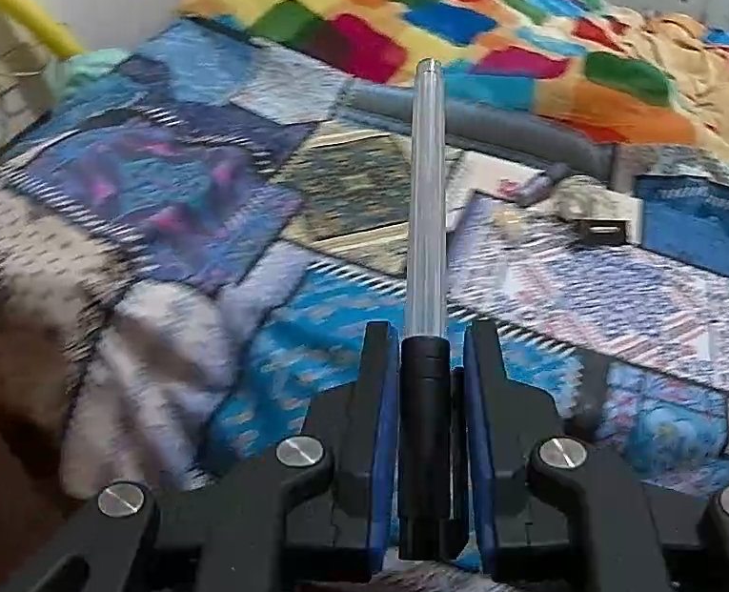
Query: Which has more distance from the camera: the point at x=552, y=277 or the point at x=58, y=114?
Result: the point at x=58, y=114
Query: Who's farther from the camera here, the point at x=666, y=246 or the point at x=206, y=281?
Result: the point at x=666, y=246
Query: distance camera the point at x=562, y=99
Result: 71 cm
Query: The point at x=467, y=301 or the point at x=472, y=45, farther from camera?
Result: the point at x=472, y=45
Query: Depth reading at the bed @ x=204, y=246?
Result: 51 cm
